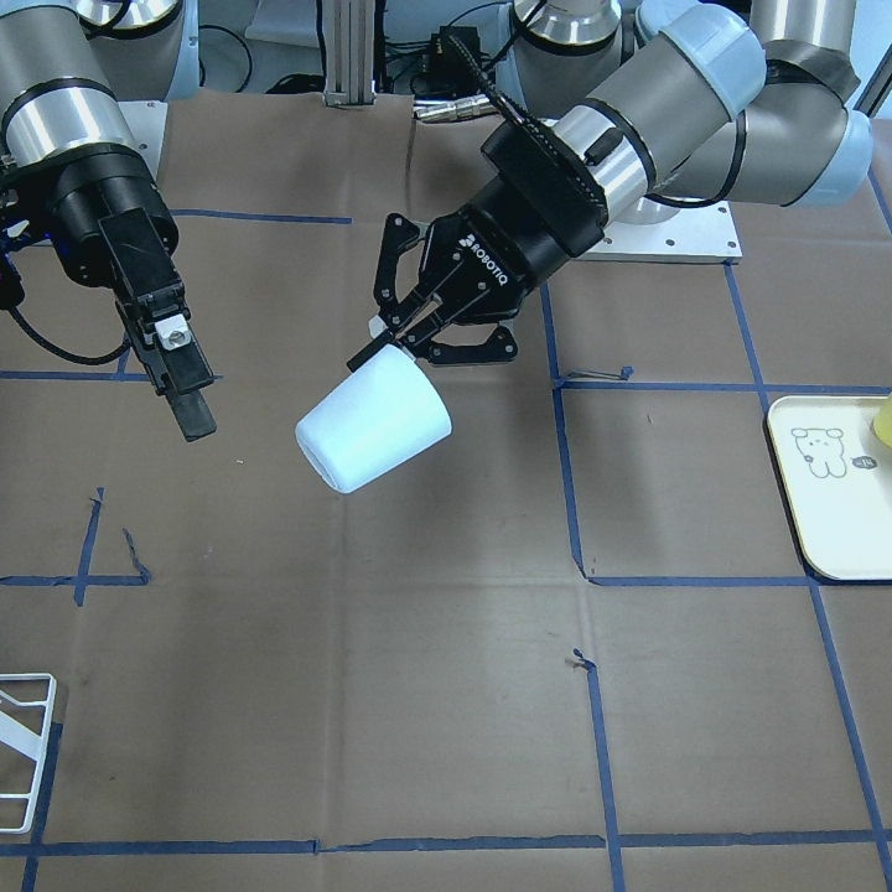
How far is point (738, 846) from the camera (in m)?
0.752
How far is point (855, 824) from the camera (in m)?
0.766
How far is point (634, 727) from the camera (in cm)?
79.7
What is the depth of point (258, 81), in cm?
226.9
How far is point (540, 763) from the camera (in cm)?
77.6
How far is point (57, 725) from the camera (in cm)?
77.3
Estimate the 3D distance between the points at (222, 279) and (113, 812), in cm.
59.4
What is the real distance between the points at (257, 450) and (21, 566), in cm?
25.8
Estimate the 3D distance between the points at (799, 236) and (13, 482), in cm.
99.1
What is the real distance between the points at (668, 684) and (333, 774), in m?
0.325
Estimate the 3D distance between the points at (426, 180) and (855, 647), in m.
0.744
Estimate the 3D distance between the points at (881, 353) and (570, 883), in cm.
71.1
